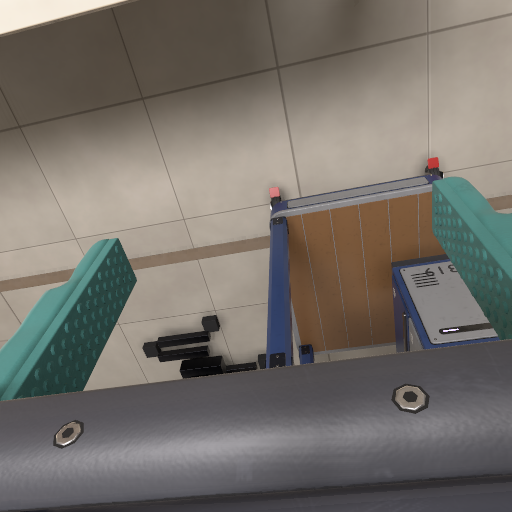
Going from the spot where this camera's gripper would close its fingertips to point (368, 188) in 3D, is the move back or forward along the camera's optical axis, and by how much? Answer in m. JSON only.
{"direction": "forward", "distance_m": 1.153}

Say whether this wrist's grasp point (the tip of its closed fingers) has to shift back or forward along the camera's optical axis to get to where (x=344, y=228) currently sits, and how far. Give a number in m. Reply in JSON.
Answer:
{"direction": "forward", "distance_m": 1.164}

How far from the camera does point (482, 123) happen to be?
50.69 inches

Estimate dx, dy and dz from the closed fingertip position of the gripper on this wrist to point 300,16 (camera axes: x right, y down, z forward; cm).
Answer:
(11.6, -64.8, 100.7)

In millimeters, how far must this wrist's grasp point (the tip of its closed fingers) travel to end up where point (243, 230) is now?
1371

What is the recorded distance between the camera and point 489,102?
49.40 inches

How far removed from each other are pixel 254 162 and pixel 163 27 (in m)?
0.464

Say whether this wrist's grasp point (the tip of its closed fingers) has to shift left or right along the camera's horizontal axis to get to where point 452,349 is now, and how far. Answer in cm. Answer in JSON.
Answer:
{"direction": "right", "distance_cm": 2.3}

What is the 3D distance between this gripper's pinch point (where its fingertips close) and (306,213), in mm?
1160

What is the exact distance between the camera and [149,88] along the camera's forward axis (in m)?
1.277

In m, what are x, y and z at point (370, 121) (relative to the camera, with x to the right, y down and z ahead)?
(0.351, -0.412, 1.299)

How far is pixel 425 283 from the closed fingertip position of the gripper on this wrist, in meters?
0.848

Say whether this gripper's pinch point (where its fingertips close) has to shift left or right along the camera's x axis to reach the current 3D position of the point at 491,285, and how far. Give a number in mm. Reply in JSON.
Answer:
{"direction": "right", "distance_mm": 51}

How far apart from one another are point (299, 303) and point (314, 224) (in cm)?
31.3

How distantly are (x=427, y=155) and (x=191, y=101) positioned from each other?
2.490 ft

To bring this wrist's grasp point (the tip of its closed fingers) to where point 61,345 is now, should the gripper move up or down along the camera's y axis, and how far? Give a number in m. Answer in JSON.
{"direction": "down", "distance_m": 0.032}

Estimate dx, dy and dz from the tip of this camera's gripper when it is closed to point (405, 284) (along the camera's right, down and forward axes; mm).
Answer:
(323, 70, 780)

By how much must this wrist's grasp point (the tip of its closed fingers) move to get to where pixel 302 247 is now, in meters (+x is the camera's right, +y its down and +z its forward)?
(0.144, -0.020, 1.207)

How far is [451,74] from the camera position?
4.001 feet

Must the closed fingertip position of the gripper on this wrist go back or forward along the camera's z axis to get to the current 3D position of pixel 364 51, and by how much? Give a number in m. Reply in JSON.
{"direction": "forward", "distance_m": 1.046}
